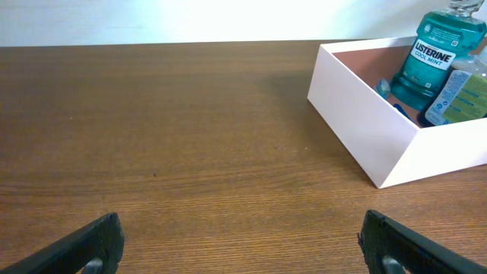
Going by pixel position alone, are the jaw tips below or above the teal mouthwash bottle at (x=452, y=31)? Below
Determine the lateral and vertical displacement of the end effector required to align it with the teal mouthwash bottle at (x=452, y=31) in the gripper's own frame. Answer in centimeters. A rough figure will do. 27 cm to the right, 6 cm up
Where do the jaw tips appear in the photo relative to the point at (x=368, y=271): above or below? Above
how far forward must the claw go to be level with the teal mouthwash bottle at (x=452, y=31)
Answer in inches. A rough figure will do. Roughly 11 in
